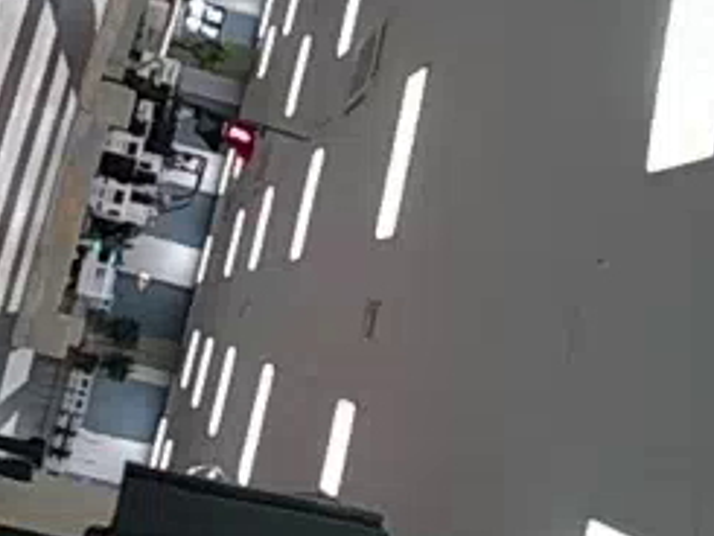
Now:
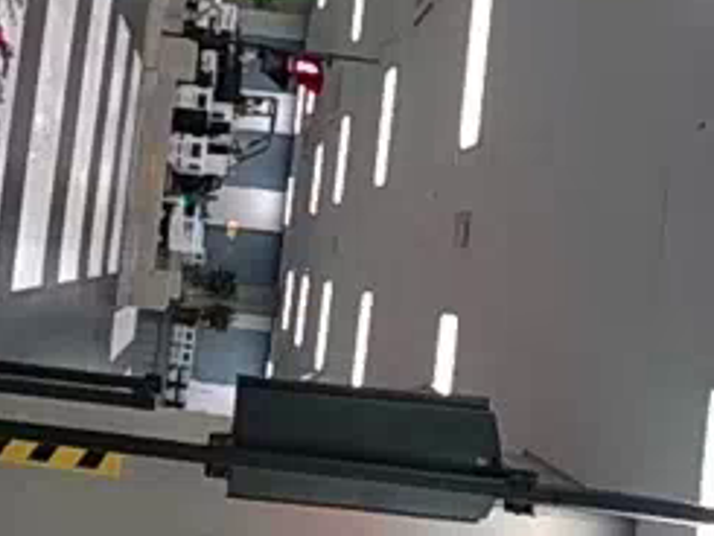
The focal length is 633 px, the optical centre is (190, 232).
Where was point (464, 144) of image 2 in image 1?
[381, 234]
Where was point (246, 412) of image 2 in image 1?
[129, 507]
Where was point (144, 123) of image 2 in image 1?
[69, 163]
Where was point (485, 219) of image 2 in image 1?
[391, 312]
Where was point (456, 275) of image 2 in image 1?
[360, 362]
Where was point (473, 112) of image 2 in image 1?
[393, 205]
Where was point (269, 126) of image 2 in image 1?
[195, 183]
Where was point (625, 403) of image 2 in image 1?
[507, 520]
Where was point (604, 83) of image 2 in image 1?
[516, 200]
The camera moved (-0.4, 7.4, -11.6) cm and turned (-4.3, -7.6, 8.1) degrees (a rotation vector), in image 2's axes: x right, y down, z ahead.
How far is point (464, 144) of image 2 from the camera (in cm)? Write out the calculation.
Match in image 1: (381, 234)
Lens distortion: small
Corrected for the turn = (381, 234) rotated by (4.3, 7.6, -8.1) degrees = (473, 151)
Disparity in x = 473 - 464 = 9 px, too small to triangulate
Depth ≈ 438.4 cm
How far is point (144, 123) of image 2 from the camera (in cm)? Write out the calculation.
Match in image 1: (69, 163)
Lens distortion: small
Corrected for the turn = (69, 163) rotated by (4.3, 7.6, -8.1) degrees = (142, 128)
Disparity in y = 128 - 123 = 5 px, too small to triangulate
Depth ≈ 682.7 cm
